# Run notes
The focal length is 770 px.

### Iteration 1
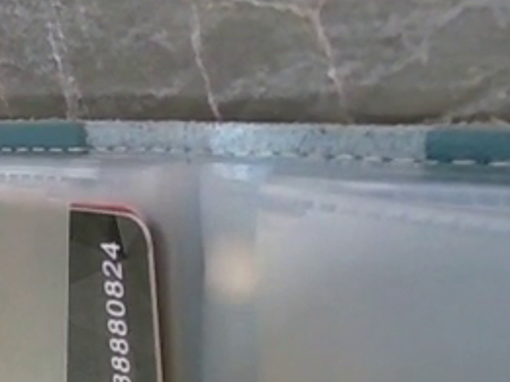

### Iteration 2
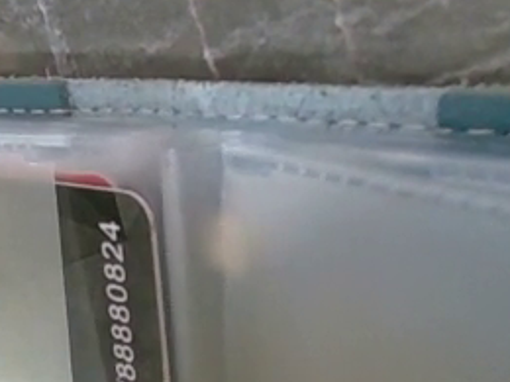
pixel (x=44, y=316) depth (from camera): 8.9 cm
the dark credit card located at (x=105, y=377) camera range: 8.5 cm

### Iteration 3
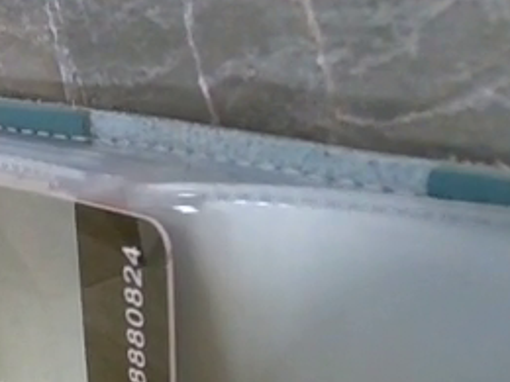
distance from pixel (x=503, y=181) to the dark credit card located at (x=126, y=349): 4.3 cm
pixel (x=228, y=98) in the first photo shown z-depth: 8.5 cm

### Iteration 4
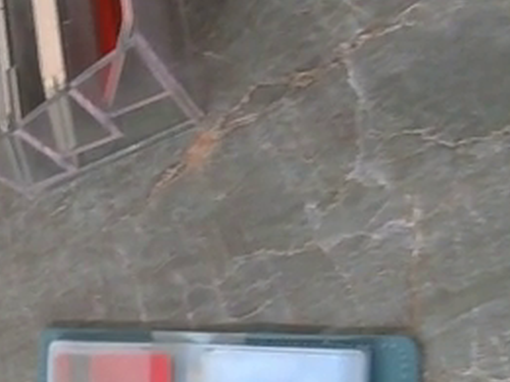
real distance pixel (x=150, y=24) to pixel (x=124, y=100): 3.3 cm
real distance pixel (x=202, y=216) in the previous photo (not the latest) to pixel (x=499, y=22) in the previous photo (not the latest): 3.2 cm
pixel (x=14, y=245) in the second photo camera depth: 8.9 cm
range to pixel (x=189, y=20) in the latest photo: 29.6 cm
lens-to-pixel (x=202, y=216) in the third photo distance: 7.9 cm
